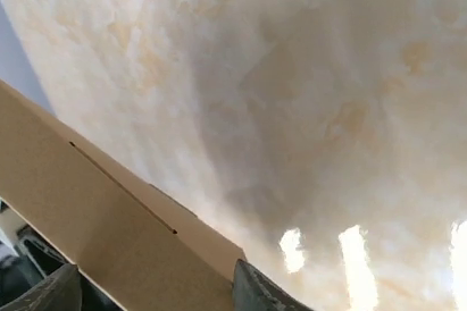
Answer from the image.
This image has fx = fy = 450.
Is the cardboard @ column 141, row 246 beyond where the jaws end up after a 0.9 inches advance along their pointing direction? No
